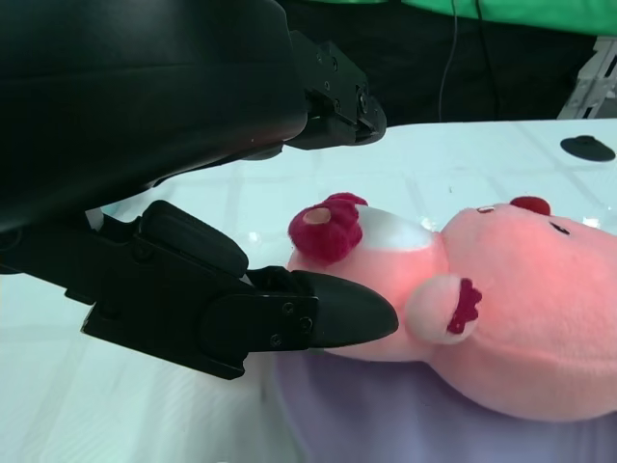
- How much distance separates the camera from the point at (313, 248) in millimetres? Tell me briefly.
- Approximately 190 millimeters.
- Distance of the point at (239, 57) from camera < 30 millimeters?
- nope
- At what distance from the camera does the point at (281, 340) appear in millimetres? Tell me briefly.
- Around 101 millimeters.
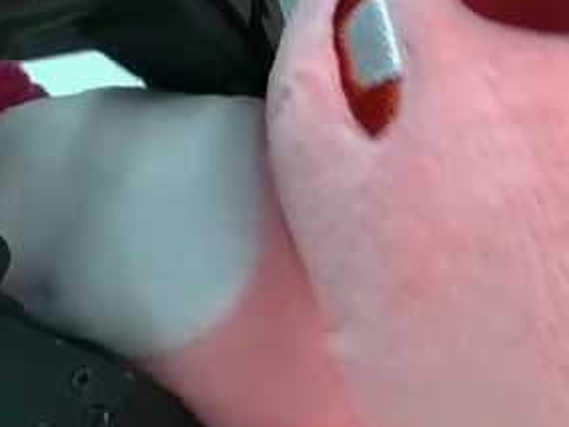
- How much distance separates the camera from the point at (285, 377) in millimetres? Tell me briefly.
- Approximately 105 millimeters.
- Distance of the point at (273, 425) from camera < 73 millimeters?
- nope
- At what distance from the camera does the point at (215, 265) appear in millimetres? Tell me briefly.
- Around 105 millimeters.
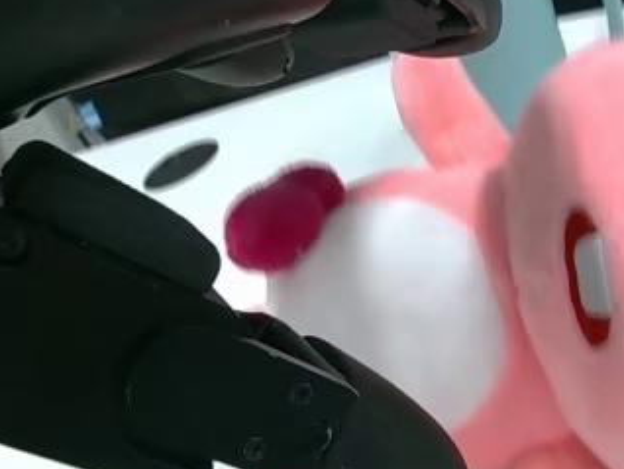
- How much distance separates the camera from the point at (57, 426) in millimetres? Tell me briefly.
- Approximately 91 millimeters.
- Distance of the point at (93, 220) from camera < 78 millimeters?
- nope
- At what distance from the camera does the point at (285, 452) appear in millimetres? Tell me briefly.
- Around 106 millimeters.
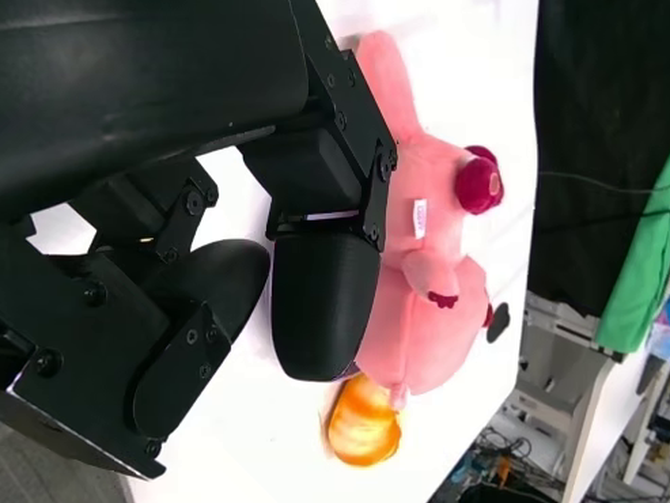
- How much distance separates the camera from the point at (12, 481) in millimetres? Tell me briefly.
- Approximately 1020 millimeters.
- Distance of the point at (120, 452) from camera < 51 millimeters?
- nope
- At what distance from the camera does the point at (87, 481) appear in millimetres? Tell me briefly.
- Around 1158 millimeters.
